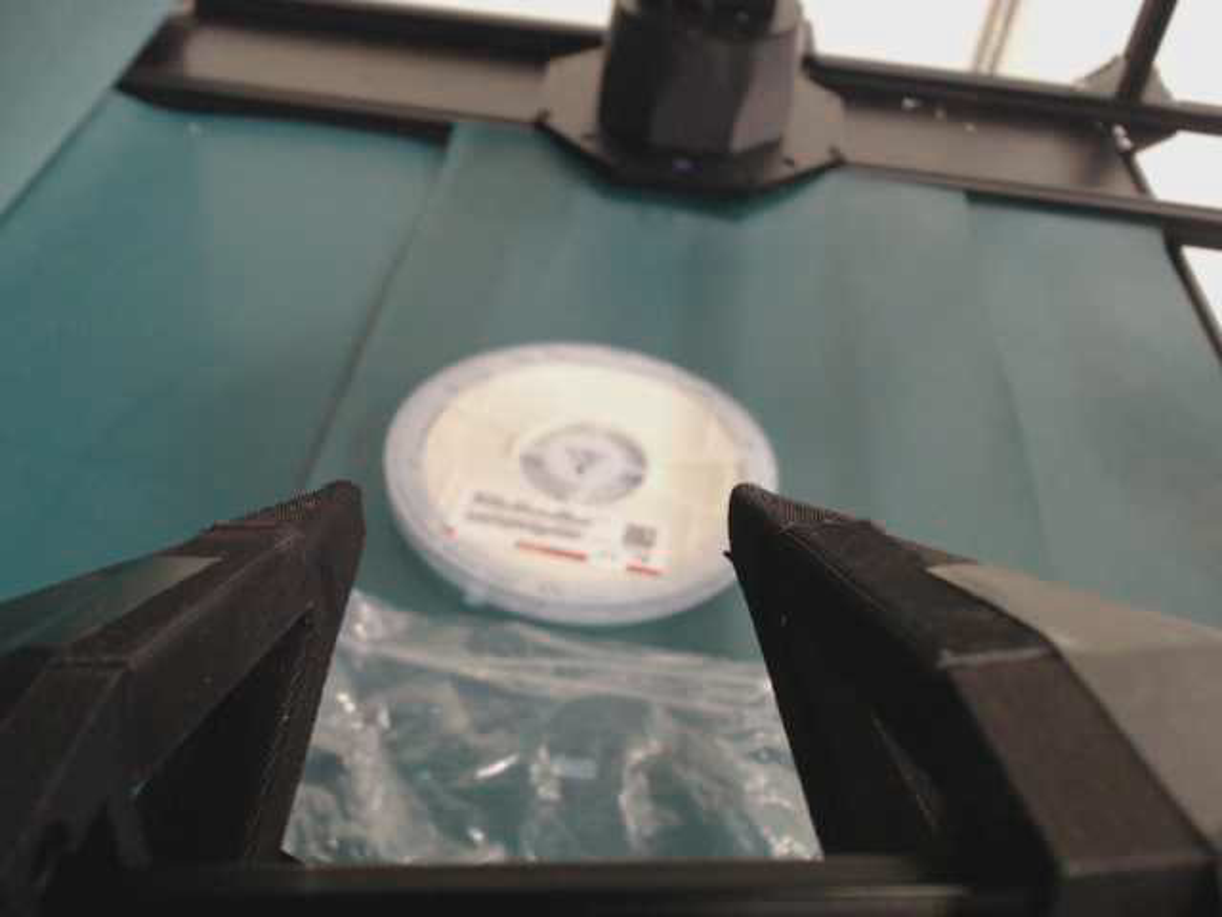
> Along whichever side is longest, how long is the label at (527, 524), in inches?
3
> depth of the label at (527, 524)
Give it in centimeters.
51
